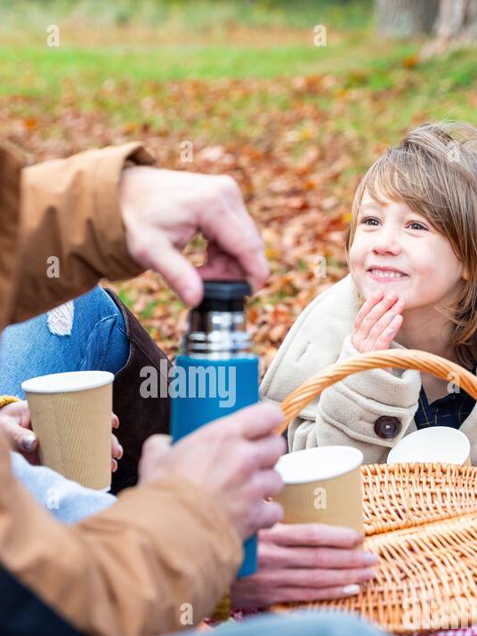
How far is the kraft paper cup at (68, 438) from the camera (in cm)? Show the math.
Endpoints: (94, 370), (94, 490)
Physical size: about 24.7 cm
Size in the image = 490 - 370 = 120 px
Focal length: about 1200 px
Distance = focal length * physical size / size in the image = 1200 * 24.7 / 120 = 247.0 cm
